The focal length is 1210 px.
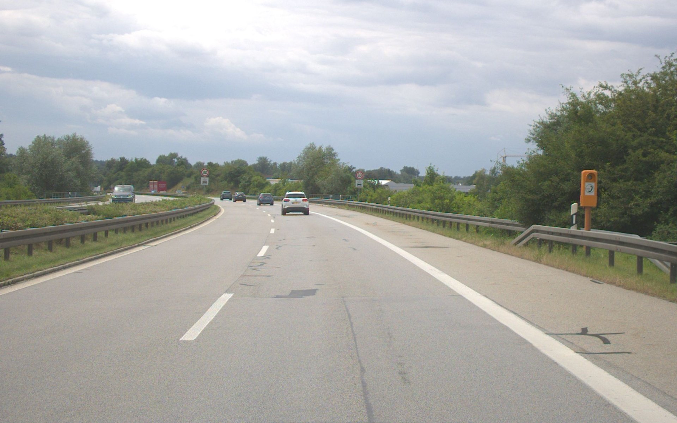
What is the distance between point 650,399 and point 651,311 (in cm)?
689

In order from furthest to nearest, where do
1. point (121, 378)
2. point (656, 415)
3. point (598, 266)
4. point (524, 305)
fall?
point (598, 266), point (524, 305), point (121, 378), point (656, 415)

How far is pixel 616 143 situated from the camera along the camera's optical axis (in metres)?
31.7

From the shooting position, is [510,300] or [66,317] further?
[510,300]

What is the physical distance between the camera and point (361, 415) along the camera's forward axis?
8502 mm

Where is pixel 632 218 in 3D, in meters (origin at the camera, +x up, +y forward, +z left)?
(-0.27, 30.26, -7.43)

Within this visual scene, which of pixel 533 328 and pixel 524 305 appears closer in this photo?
pixel 533 328

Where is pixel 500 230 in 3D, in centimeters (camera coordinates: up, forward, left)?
(-77, 4006, -544)

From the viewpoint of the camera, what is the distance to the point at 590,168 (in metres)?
32.4

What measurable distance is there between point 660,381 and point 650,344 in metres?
2.53

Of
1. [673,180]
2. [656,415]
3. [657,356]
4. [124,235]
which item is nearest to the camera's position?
[656,415]

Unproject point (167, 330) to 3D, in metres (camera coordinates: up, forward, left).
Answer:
(-1.40, 13.91, 1.94)

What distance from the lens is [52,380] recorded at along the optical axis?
1008cm

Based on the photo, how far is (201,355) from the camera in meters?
11.7

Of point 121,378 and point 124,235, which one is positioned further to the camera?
point 124,235

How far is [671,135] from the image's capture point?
32.2 metres

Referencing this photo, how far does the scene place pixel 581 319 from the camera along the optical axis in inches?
577

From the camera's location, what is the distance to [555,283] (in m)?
20.7

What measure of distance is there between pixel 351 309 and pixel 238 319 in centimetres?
190

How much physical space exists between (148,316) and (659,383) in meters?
7.64

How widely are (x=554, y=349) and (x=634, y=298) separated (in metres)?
6.21

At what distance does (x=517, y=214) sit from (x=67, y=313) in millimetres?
24526

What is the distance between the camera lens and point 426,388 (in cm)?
966
